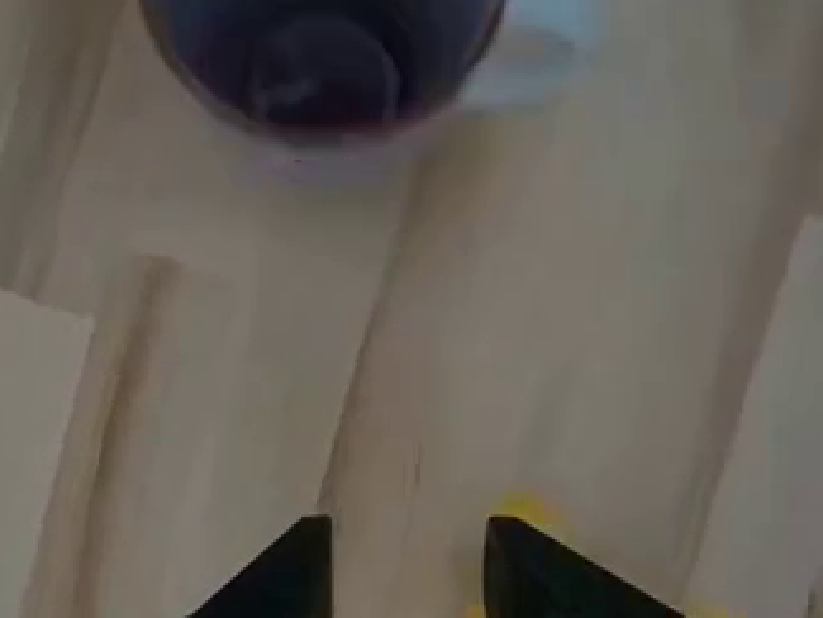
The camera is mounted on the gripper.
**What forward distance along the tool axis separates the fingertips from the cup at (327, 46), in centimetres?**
roughly 21.1 centimetres

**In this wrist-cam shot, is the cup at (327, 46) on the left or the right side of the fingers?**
left

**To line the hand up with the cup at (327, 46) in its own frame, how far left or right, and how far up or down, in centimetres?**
1.8 centimetres to the left, 8.0 centimetres up

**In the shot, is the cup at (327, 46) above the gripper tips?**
yes

